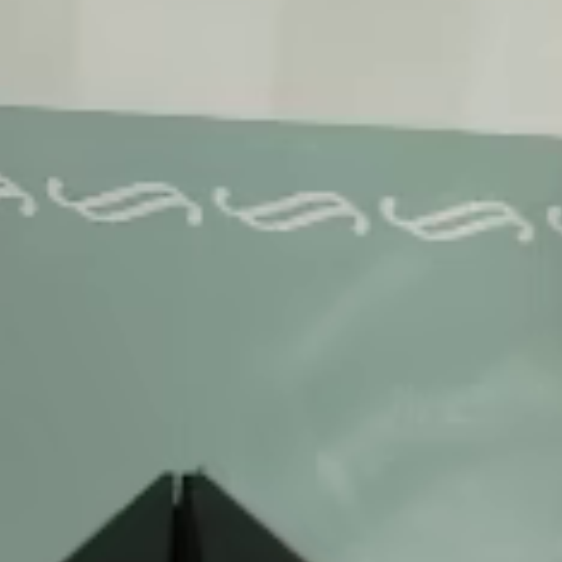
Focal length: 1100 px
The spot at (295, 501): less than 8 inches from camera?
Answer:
No
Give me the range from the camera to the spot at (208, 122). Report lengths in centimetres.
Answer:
24 centimetres
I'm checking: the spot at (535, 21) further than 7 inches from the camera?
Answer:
Yes
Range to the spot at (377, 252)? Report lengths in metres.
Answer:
0.26 metres
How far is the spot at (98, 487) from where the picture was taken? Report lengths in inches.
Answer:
11 inches
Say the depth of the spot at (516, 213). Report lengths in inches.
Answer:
10 inches
